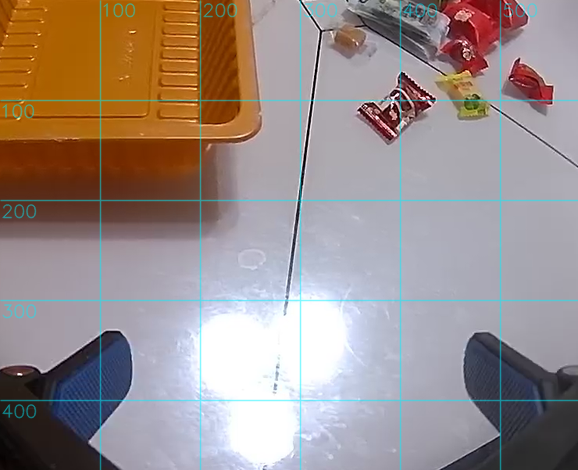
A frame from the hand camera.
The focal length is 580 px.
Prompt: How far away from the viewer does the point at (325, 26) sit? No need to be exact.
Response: Roughly 48 centimeters from the viewpoint.

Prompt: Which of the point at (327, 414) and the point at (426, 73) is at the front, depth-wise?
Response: Going with the point at (327, 414).

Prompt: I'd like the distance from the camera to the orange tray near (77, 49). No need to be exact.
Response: Close to 41 centimeters.

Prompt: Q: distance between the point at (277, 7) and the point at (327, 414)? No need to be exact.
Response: Estimated: 34 centimeters.

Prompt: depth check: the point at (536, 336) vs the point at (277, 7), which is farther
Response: Probably the point at (277, 7).

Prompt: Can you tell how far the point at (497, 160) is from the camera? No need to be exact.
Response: The depth is 43 centimeters.

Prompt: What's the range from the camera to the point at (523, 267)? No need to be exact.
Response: Around 39 centimeters.

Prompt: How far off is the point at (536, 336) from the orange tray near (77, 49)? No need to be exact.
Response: My estimate is 39 centimeters.

